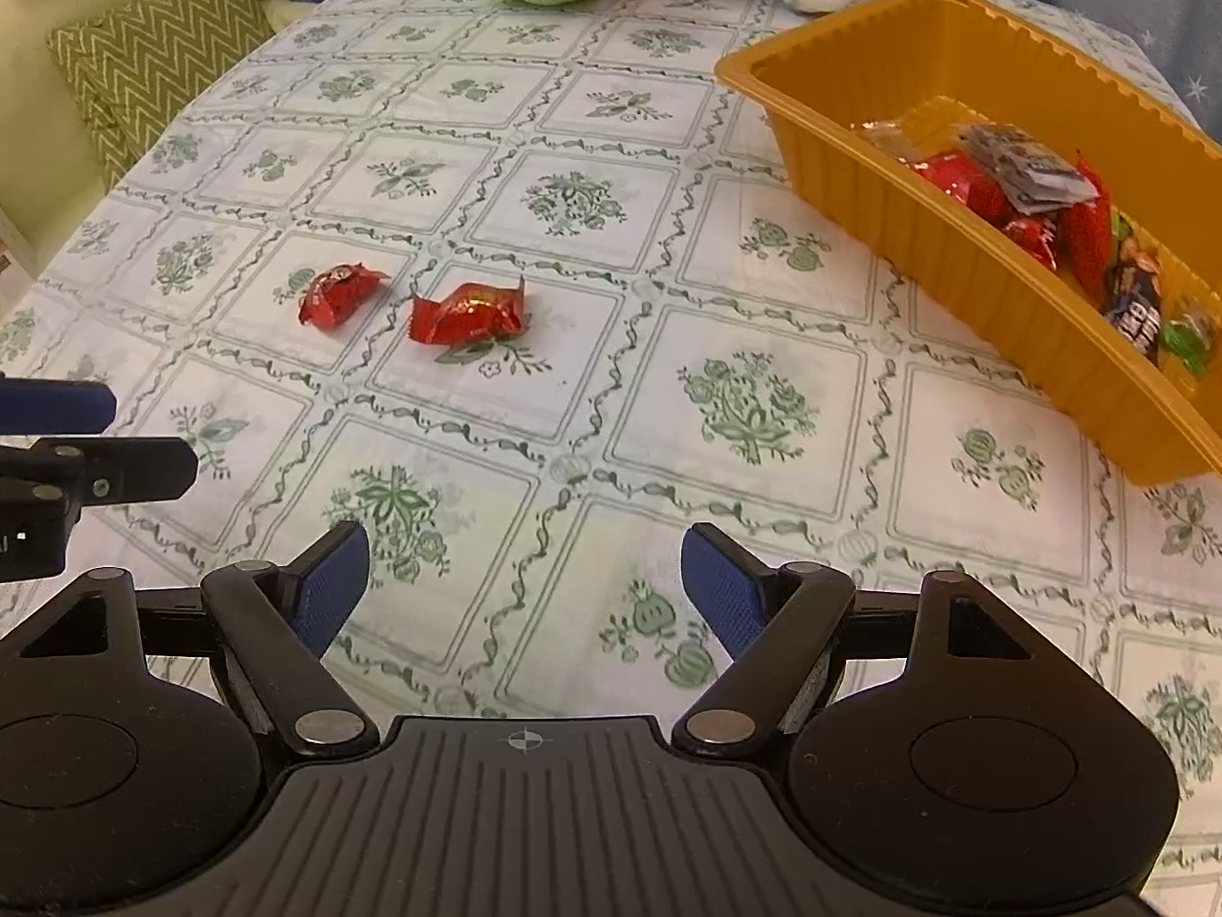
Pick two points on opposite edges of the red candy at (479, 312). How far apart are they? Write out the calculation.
Actual size: about 4.5 cm
Edge pixels: (410, 317), (524, 309)
Size in pixels = sqrt((524 - 410)^2 + (317 - 309)^2) = 114 px
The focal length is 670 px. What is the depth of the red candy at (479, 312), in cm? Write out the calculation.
Depth = focal length * actual size / size in pixels = 670 * 4.5 / 114 = 26.4 cm
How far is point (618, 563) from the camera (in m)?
0.202
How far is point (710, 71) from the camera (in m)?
0.364
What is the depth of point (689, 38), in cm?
39.2
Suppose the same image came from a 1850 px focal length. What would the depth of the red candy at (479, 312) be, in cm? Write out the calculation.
Depth = focal length * actual size / size in pixels = 1850 * 4.5 / 114 = 73.0 cm
